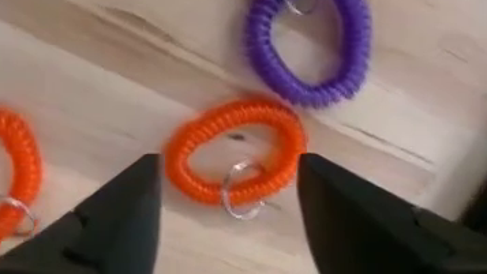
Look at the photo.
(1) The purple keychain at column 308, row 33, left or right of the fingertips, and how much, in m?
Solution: right 0.035
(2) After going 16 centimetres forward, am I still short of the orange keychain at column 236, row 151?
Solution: no
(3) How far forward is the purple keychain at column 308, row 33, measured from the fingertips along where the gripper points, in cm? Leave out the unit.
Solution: 7.5
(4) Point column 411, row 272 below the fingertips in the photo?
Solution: yes
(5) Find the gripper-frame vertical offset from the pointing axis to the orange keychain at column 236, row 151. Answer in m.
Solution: down 0.030
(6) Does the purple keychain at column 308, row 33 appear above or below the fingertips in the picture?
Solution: above
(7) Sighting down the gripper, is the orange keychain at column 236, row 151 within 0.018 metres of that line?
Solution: no
